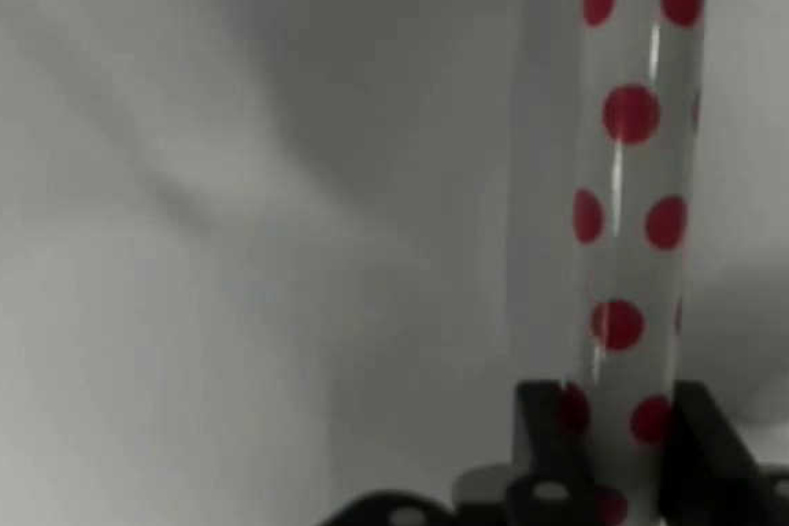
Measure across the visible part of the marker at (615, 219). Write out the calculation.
Actual size ≈ 1.6 cm
Endpoints: (572, 217), (687, 224)
Size in pixels = √((687 − 572)² + (224 − 217)²) = 115 px
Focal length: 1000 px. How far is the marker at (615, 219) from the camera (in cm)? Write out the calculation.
Distance = focal length × actual size / size in pixels = 1000 × 1.6 / 115 = 13.9 cm
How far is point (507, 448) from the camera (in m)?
0.185
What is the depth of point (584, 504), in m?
0.126
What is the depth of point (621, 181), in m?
0.141
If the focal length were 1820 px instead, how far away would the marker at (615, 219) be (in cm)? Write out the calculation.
Distance = focal length × actual size / size in pixels = 1820 × 1.6 / 115 = 25.3 cm
